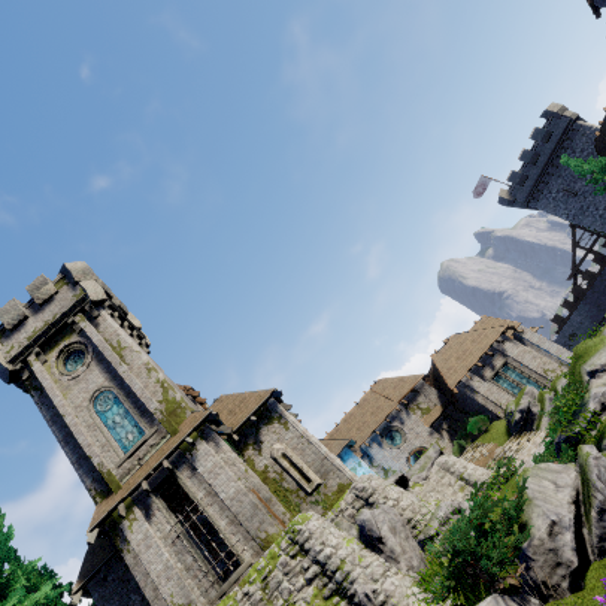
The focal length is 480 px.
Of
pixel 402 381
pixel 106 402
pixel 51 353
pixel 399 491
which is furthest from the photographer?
pixel 402 381

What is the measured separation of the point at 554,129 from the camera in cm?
5746

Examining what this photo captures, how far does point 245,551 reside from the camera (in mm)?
18042

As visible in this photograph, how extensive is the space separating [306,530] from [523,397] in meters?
20.2

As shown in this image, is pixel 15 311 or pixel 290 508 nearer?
pixel 290 508

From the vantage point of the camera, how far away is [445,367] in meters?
40.3

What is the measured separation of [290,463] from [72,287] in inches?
633

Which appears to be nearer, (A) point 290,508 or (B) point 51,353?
(A) point 290,508

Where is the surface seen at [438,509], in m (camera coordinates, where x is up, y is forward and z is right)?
(-7.58, 18.49, 4.77)

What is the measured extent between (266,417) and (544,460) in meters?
13.5

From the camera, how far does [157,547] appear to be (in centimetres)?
1843

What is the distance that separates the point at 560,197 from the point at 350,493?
49877 millimetres

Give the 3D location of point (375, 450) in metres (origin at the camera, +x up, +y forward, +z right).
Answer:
(-11.89, 39.91, 5.50)

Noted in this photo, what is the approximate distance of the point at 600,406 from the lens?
44.1 ft

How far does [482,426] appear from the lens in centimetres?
3692

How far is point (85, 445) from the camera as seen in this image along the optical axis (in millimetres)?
21080

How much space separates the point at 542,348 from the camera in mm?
42093

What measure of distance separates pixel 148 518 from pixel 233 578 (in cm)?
439

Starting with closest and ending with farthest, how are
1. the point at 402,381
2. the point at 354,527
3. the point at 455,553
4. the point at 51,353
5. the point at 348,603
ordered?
the point at 455,553
the point at 348,603
the point at 354,527
the point at 51,353
the point at 402,381

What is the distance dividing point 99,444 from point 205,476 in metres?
5.85

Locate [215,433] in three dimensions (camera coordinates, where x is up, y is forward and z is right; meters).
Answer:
(-5.81, 20.91, -3.98)

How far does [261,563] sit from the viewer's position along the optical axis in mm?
17350

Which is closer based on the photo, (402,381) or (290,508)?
(290,508)
